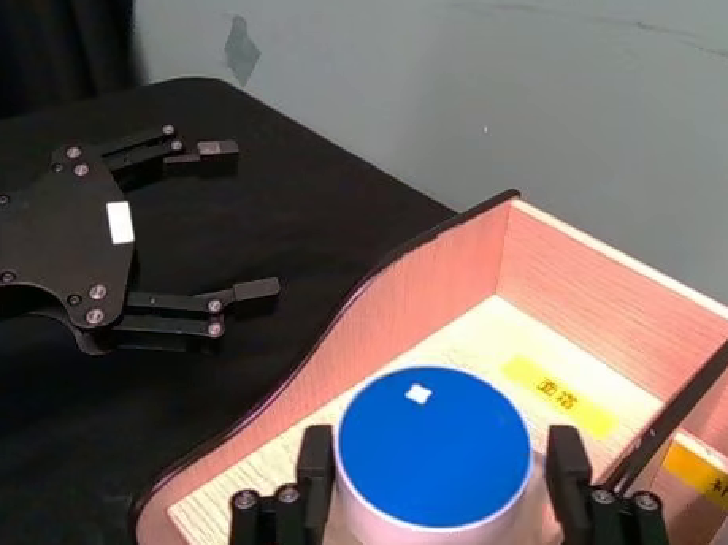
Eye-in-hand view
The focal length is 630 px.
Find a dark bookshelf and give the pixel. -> Not in this picture.
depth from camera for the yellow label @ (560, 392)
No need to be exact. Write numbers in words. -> Twenty-five centimetres.
